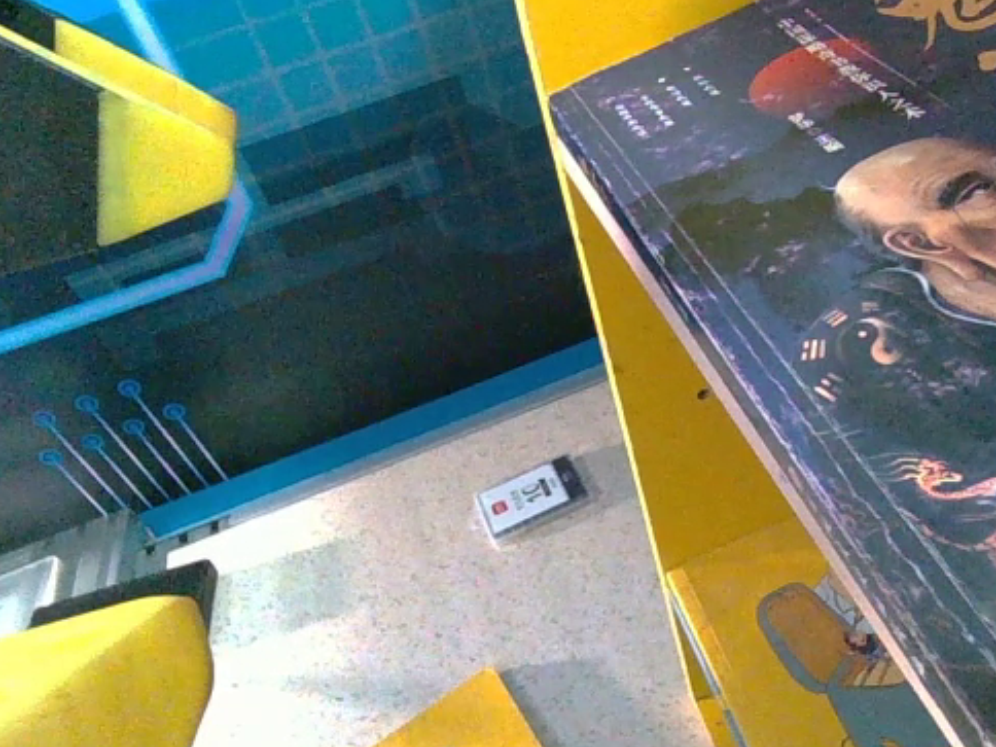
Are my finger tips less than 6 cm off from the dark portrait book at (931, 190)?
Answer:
No.
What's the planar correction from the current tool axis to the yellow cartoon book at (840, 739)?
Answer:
Right by 10.2 cm and down by 22.8 cm.
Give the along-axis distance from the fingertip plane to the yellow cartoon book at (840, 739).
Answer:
15.9 cm.
